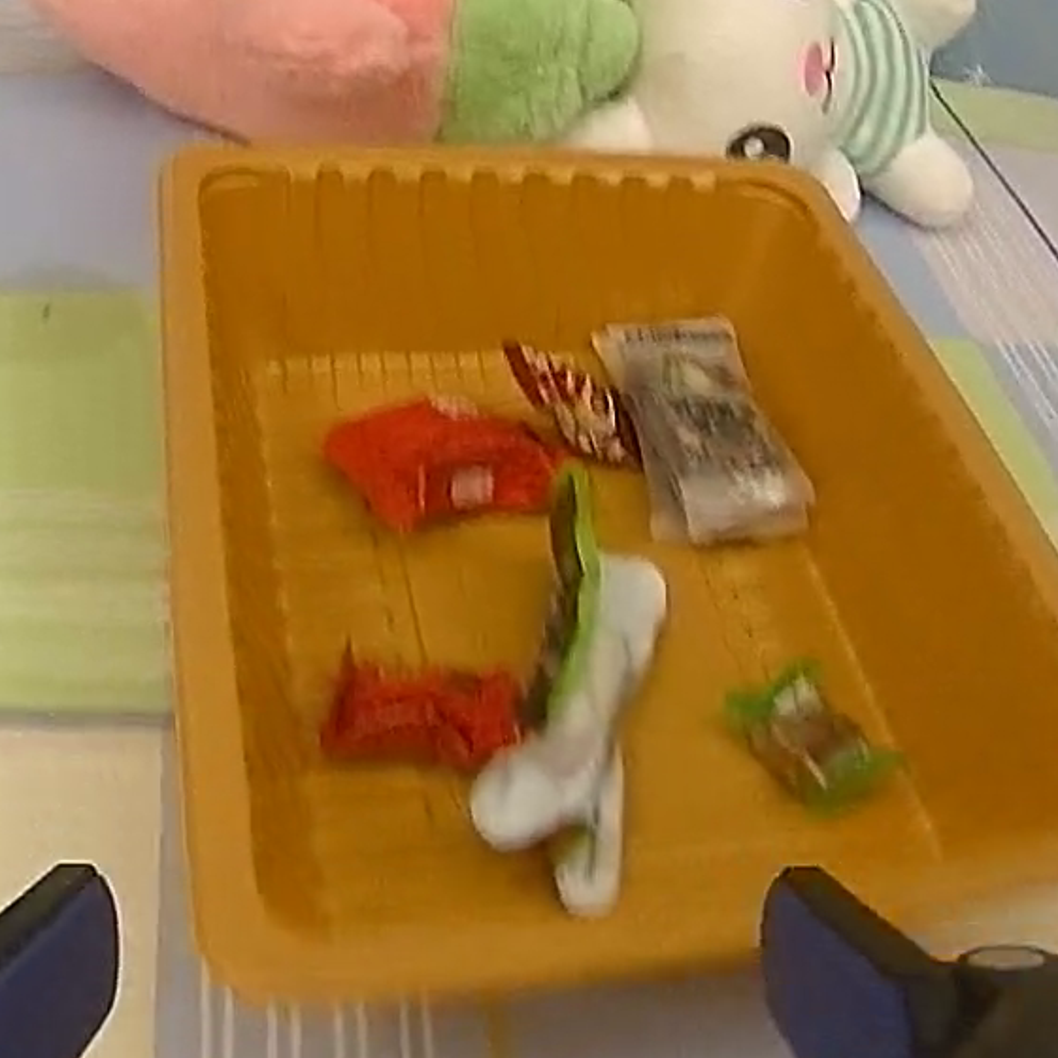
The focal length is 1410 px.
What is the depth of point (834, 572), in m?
0.402
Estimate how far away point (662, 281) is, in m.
0.454
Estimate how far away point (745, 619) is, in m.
0.393
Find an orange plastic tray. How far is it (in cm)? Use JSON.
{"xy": [970, 470], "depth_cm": 35.2}
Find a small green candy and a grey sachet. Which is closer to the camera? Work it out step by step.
Small green candy: pixel (813, 747), depth ≈ 34.6 cm
Grey sachet: pixel (706, 432), depth ≈ 41.1 cm
Compare the depths: 34.6 < 41.1
Closer: small green candy
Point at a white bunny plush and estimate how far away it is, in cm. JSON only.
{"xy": [781, 55], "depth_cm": 49.1}
